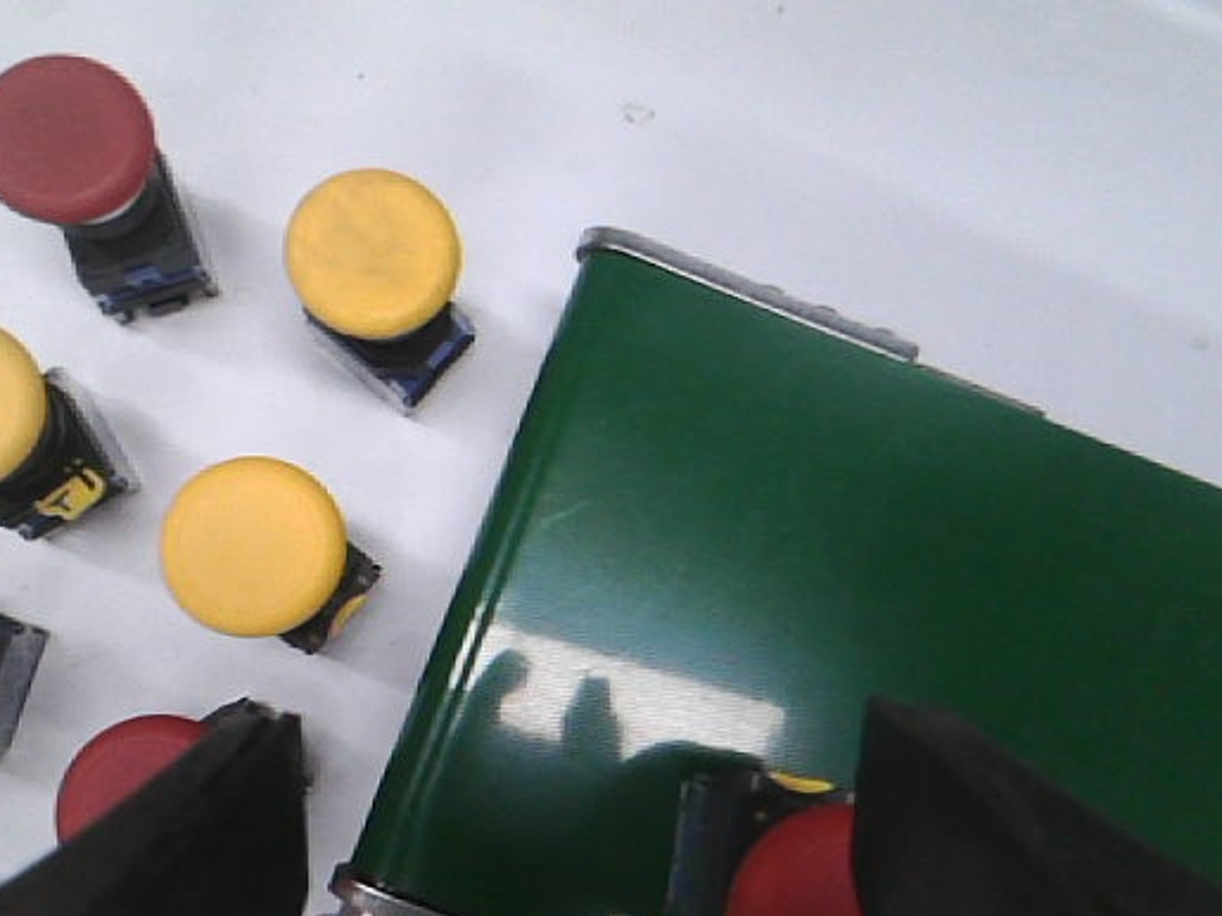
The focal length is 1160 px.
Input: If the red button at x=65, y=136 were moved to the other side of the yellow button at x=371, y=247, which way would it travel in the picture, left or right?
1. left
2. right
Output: 2
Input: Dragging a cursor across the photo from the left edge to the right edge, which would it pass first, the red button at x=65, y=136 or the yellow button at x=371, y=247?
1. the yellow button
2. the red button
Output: 2
